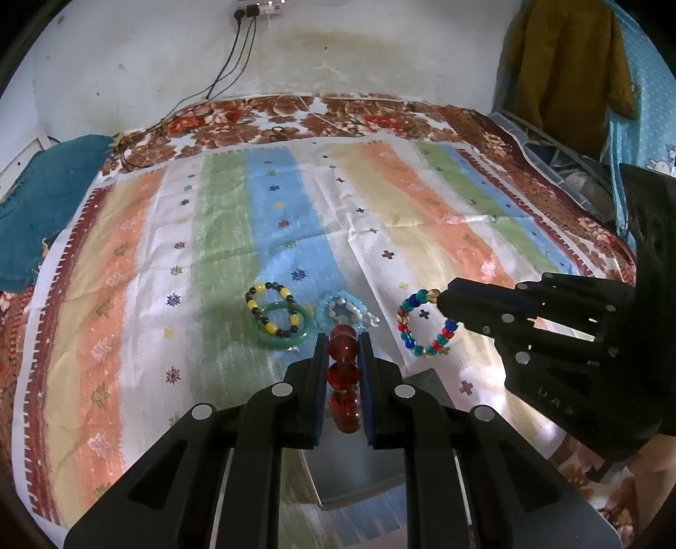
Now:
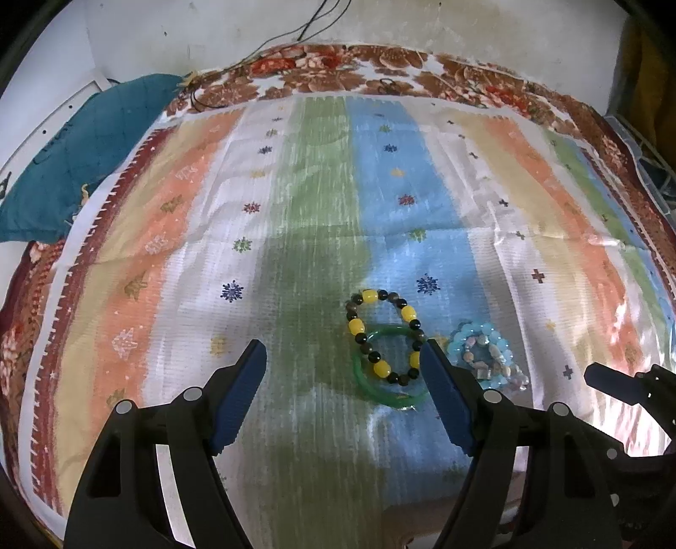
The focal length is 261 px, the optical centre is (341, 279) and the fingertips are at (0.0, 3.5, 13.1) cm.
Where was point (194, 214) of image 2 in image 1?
[140, 254]
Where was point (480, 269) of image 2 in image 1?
[337, 258]
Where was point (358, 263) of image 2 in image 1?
[251, 269]
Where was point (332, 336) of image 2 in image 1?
[240, 316]
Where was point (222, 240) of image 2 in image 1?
[162, 269]
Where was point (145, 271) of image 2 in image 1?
[110, 297]
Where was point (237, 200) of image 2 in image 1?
[169, 241]
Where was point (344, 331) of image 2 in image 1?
[247, 311]
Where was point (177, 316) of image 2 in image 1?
[138, 322]
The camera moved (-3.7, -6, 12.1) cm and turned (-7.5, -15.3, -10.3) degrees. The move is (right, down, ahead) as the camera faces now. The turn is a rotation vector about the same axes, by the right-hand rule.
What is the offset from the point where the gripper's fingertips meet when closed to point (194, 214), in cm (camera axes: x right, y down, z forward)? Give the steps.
Same point in image 1: (140, 254)
Lens distortion: too large to triangulate
Depth by eye ≈ 27.6 cm
Right of the camera ≈ -18.1 cm
Down from the camera ≈ -8.0 cm
Offset = (right, down, depth) - fingertips = (-18.1, -8.0, 27.6) - (0.0, 3.5, 13.1) = (-18.1, -11.5, 14.5) cm
Between the fingers? no
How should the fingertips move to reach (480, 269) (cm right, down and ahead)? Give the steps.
Same point in image 1: (337, 258)
Lens distortion: too large to triangulate
Depth by eye ≈ 23.4 cm
Right of the camera ≈ 13.8 cm
Down from the camera ≈ -1.0 cm
Offset = (right, down, depth) - fingertips = (13.8, -1.0, 23.4) - (0.0, 3.5, 13.1) = (13.8, -4.5, 10.3) cm
Between the fingers? no
